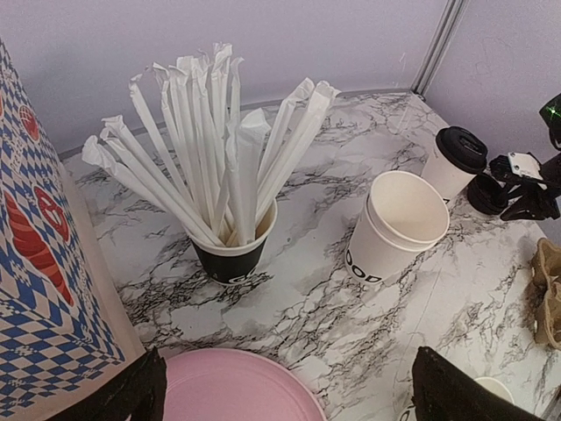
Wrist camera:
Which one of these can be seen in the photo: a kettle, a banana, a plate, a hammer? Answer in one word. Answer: Plate
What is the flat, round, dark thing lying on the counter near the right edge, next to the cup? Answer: A black cup lid
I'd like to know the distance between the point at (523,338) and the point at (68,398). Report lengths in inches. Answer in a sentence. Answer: The point at (68,398) lies at a distance from the point at (523,338) of about 22.0 inches.
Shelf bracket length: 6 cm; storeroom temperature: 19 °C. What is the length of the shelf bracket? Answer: 6 cm
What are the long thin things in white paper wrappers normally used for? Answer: Sipping drinks
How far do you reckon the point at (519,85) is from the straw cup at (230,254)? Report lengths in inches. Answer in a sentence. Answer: The vector from the point at (519,85) to the straw cup at (230,254) has a length of 27.5 inches.
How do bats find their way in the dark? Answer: Many bats make high-pitched calls and listen for the echoes.
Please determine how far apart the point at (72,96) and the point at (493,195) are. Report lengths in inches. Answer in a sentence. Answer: The Euclidean distance from the point at (72,96) to the point at (493,195) measures 30.2 inches.
